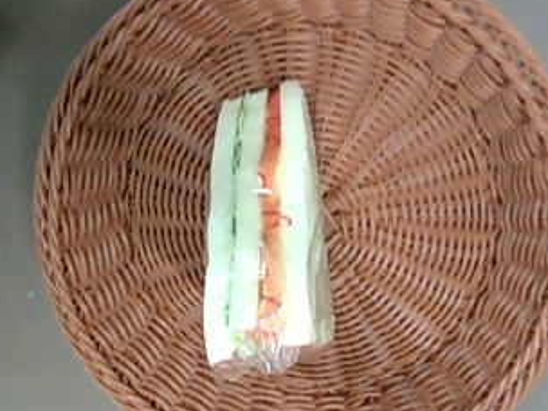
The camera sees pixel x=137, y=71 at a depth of 385mm.
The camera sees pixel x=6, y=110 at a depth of 439mm.
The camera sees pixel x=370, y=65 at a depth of 383mm.
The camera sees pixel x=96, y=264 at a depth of 413mm.
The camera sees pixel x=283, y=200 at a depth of 331mm.
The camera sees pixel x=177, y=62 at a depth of 395mm.
